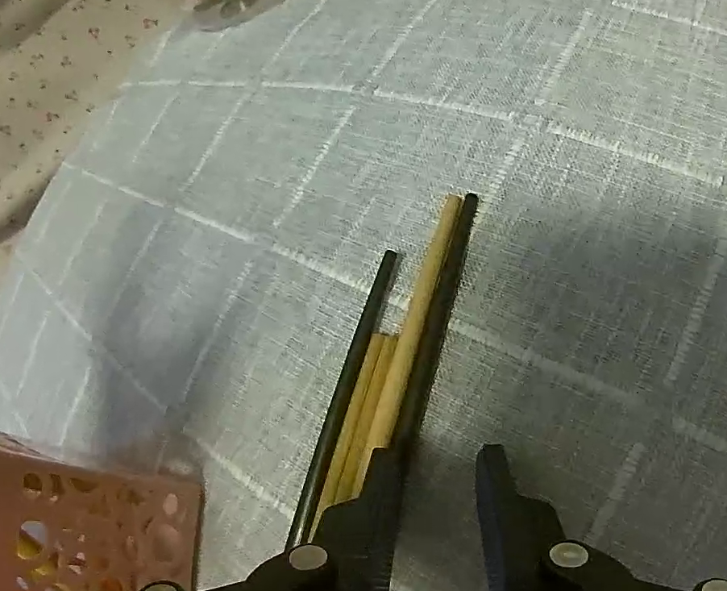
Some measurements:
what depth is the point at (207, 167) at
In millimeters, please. 215
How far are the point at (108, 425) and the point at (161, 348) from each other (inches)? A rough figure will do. 2
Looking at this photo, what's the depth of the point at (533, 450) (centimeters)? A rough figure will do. 11
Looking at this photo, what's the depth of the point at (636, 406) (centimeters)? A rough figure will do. 11
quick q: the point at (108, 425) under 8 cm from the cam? No.
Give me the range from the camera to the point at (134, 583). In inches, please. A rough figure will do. 5
